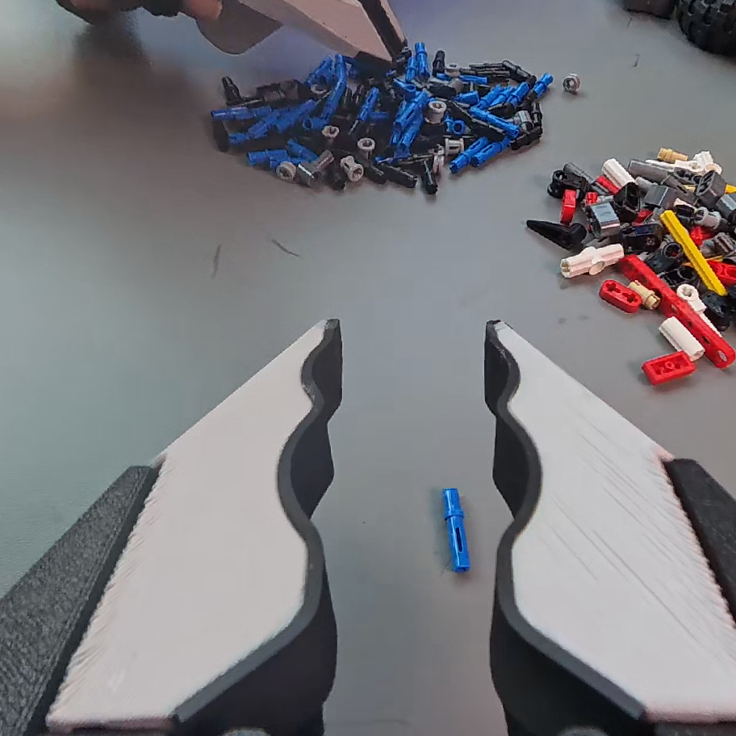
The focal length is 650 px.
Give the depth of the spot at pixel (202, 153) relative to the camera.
27.9 cm.

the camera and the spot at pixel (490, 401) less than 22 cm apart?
Yep.

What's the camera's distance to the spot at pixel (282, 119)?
27.8 cm.

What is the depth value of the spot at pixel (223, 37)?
27.8 cm.

